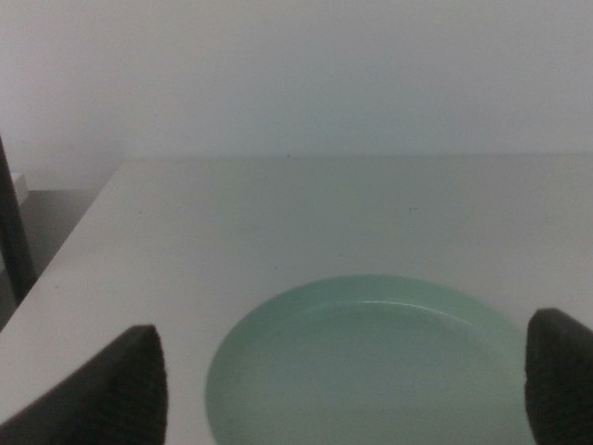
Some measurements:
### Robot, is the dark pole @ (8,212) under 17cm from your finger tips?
nope

